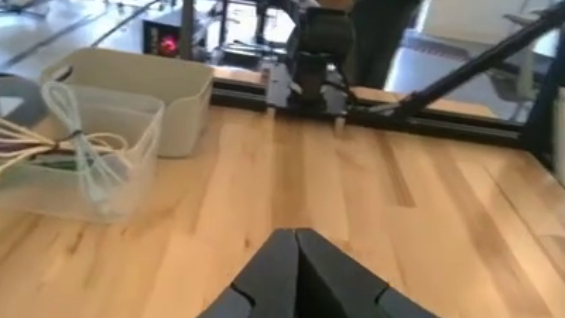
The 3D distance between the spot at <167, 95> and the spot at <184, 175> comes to 15.3 centimeters.
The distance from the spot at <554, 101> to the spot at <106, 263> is 65.4 centimeters.
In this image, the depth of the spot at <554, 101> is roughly 69.3 centimeters.
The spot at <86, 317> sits 33.1 centimeters from the camera.
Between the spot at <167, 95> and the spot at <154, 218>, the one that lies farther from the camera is the spot at <167, 95>.
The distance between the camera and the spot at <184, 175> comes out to 52.5 centimeters.
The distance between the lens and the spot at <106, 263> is 38.2 centimeters.
